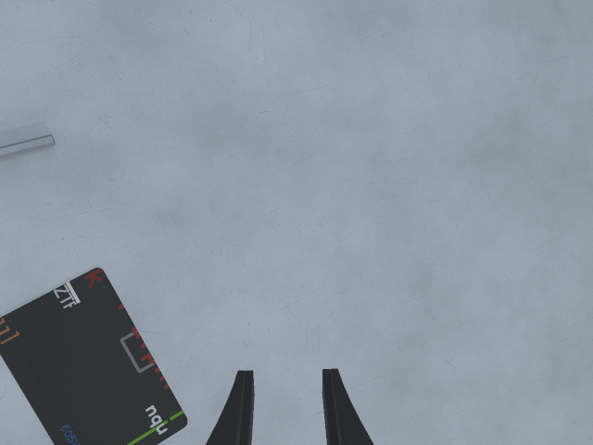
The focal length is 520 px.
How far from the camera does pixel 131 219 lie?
241 mm

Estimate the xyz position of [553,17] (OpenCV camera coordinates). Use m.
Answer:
(0.153, -0.122, 0.314)

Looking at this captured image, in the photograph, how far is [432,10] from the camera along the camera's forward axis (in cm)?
29.1

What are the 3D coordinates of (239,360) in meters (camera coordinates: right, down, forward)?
(-0.028, 0.067, 0.254)

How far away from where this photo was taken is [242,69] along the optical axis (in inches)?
10.18

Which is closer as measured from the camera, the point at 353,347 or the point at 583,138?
the point at 353,347

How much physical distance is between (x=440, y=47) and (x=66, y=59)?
0.195 metres

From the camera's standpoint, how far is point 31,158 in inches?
9.03

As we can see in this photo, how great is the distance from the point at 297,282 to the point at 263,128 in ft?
0.260

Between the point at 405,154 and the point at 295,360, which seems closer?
the point at 295,360

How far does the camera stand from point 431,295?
0.286 m

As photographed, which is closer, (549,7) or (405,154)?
(405,154)

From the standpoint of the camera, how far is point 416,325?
28.3 centimetres

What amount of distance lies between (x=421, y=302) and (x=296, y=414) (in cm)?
8.9

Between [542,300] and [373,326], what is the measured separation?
0.352ft

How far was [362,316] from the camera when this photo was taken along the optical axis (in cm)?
27.4

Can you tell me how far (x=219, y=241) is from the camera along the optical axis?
253mm
